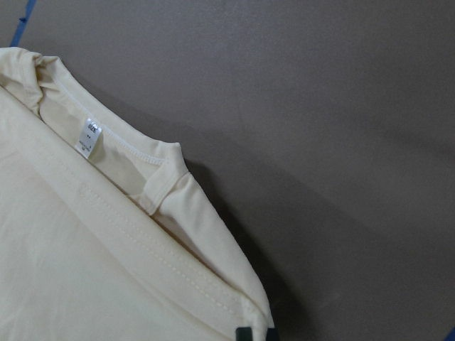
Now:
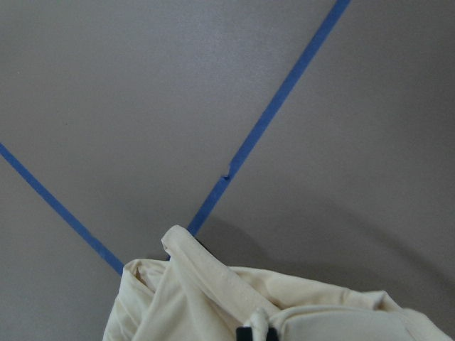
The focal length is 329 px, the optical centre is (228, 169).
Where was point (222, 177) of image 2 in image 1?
[20, 20]
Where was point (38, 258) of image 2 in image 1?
out of view
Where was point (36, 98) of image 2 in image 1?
out of view
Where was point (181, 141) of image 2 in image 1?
out of view
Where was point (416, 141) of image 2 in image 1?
out of view
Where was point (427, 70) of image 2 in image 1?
out of view
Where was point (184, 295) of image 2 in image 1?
out of view
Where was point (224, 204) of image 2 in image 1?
[21, 44]
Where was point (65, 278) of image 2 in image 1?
out of view
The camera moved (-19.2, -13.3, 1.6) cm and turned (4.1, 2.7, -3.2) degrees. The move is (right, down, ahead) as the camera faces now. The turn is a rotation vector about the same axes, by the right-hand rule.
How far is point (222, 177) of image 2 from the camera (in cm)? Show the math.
Same point in image 1: (20, 20)
Lens distortion: small
Corrected for the turn = (20, 20) rotated by (-4.1, -2.7, 3.2) degrees = (13, 32)
Parallax in x = 13 - 222 = -209 px
Pixels from centre = 13 - 228 = -215 px
Depth = (focal length · move right - pixels from centre · move ahead) / parallax = (329 · (-19.2) - (-215) · 1.6) / (-209) = (-6316.8 - (-344)) / (-209) = -5972.8 / (-209) = 28.6 cm
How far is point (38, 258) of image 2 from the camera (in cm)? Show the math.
Same point in image 1: out of view, so can't triangulate
Depth ≈ 34.5 cm
